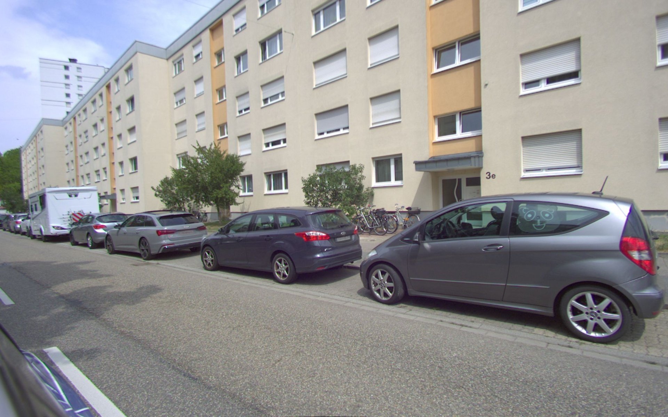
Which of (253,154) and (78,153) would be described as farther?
(78,153)

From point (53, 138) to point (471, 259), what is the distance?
70.5m

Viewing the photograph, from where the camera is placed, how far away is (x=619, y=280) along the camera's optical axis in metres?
3.49

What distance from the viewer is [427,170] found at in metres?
13.6

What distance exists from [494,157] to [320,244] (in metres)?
8.97

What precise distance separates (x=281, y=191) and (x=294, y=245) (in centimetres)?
1521

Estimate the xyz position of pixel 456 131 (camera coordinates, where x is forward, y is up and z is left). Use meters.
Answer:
(16.31, 3.48, -5.99)

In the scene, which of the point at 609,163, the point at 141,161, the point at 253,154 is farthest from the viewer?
the point at 141,161

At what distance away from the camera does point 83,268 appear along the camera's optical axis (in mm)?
9737

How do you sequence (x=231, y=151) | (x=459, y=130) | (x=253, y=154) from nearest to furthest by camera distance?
1. (x=459, y=130)
2. (x=253, y=154)
3. (x=231, y=151)

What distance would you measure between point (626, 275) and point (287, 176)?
63.5 ft

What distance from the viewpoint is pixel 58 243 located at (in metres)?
18.9

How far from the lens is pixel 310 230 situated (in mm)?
6521

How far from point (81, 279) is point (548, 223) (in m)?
9.37

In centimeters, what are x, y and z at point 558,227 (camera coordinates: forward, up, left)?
(393, -22, -260)

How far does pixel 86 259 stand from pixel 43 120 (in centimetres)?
5936

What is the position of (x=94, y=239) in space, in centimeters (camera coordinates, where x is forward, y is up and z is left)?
(1430, -128, 967)

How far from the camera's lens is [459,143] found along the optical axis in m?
13.8

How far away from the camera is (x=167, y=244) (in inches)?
409

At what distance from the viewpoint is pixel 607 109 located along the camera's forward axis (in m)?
10.3

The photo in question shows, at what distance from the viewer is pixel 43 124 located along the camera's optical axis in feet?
182

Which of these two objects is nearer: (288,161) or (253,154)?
(288,161)

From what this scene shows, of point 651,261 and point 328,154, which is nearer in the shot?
point 651,261
